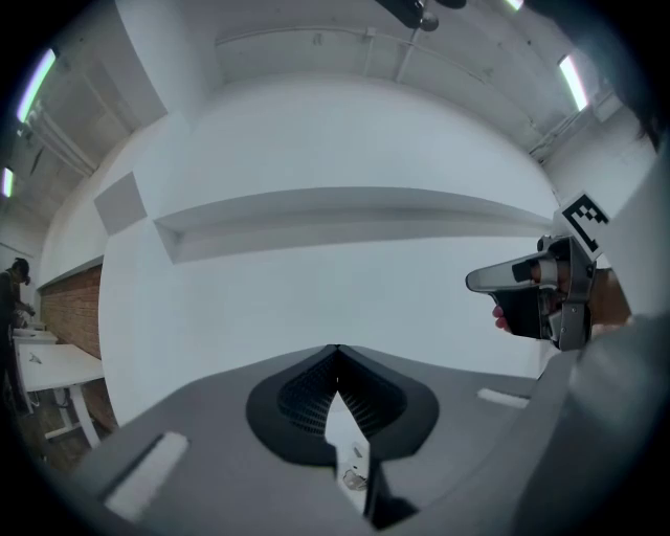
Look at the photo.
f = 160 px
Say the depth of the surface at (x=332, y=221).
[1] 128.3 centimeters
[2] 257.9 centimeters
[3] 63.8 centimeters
[3] 63.8 centimeters
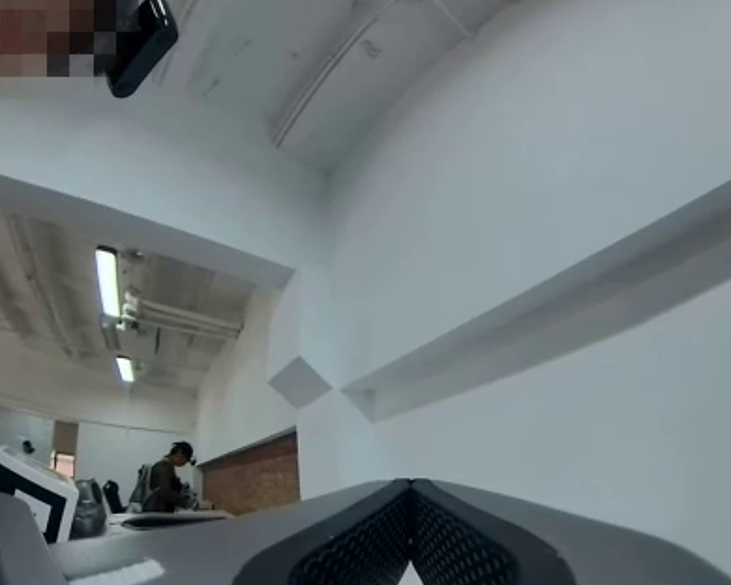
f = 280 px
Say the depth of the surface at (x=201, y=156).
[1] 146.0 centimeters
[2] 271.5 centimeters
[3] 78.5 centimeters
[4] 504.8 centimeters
[1] 146.0 centimeters
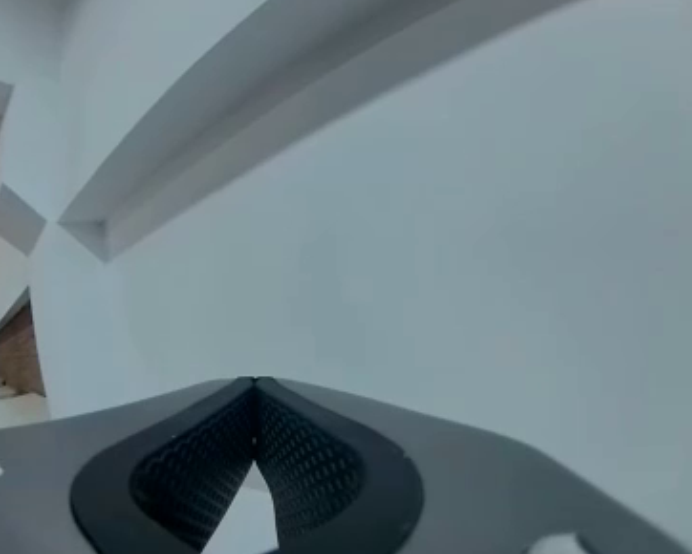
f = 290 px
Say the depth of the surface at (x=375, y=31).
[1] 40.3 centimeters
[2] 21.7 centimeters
[1] 40.3 centimeters
